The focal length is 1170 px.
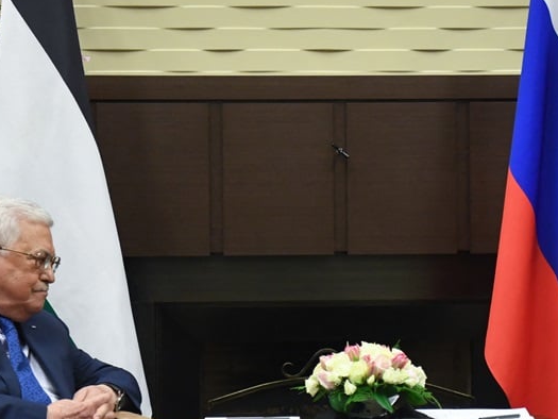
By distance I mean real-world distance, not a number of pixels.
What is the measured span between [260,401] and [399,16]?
5.22 feet

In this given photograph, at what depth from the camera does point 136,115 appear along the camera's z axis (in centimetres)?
414

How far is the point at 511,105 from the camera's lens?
162 inches

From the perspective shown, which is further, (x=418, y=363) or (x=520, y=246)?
(x=418, y=363)

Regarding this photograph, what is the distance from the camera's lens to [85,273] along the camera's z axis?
3723mm

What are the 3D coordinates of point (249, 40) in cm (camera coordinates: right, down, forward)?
(-11, -65, 459)

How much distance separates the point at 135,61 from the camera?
4.60 m

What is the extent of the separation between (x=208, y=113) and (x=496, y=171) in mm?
1035

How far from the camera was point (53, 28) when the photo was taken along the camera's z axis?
12.7 feet

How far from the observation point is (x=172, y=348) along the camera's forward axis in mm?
4283

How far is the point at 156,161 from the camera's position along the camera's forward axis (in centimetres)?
413

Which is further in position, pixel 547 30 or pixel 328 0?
pixel 328 0

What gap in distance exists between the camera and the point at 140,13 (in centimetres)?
460

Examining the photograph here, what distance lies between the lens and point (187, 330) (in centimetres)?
432

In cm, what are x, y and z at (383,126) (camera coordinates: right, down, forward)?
(37, -29, 413)

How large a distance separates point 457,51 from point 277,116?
0.89 m

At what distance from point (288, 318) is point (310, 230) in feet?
1.30

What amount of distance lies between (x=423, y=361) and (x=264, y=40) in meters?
1.38

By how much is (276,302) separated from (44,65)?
1.15 meters

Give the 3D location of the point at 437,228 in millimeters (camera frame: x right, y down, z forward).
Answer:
(558, 65, 4108)

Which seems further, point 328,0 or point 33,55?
point 328,0
